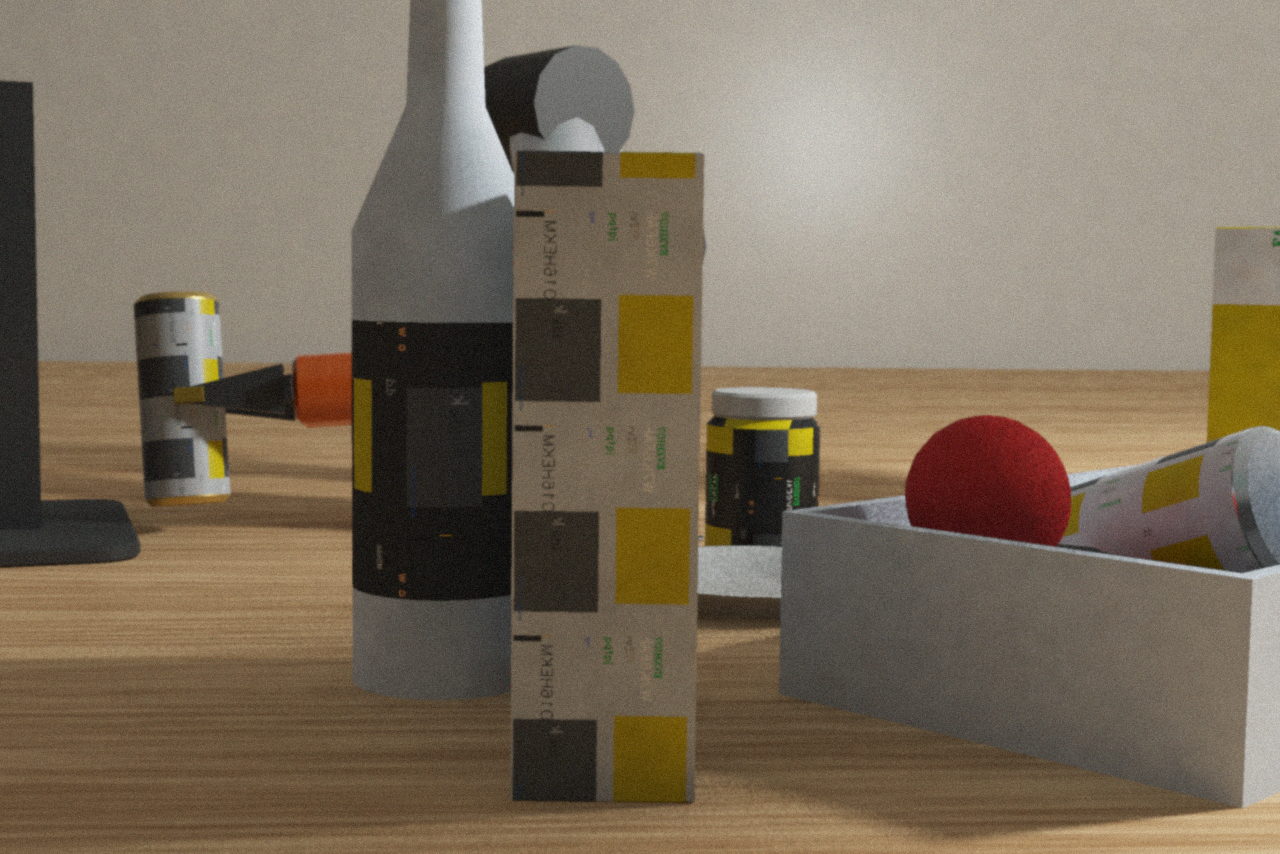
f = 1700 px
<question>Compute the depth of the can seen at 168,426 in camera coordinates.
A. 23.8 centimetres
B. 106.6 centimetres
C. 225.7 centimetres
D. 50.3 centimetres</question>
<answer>B. 106.6 centimetres</answer>
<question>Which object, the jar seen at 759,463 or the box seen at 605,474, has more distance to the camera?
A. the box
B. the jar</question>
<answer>B. the jar</answer>
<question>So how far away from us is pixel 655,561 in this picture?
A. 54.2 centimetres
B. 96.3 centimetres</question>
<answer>A. 54.2 centimetres</answer>
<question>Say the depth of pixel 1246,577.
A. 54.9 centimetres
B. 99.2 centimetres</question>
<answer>A. 54.9 centimetres</answer>
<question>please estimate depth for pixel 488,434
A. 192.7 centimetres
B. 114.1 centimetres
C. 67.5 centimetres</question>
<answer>C. 67.5 centimetres</answer>
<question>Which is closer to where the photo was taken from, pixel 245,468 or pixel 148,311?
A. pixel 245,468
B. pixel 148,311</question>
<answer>B. pixel 148,311</answer>
